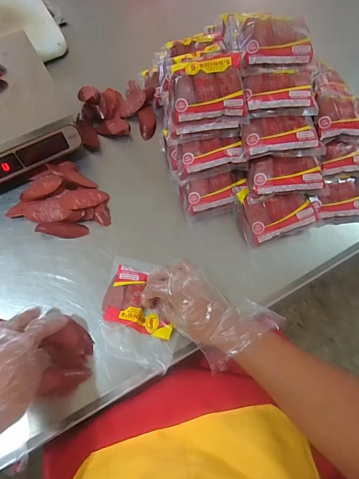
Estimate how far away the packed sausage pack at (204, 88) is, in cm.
55.2
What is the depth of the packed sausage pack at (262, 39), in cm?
56.6
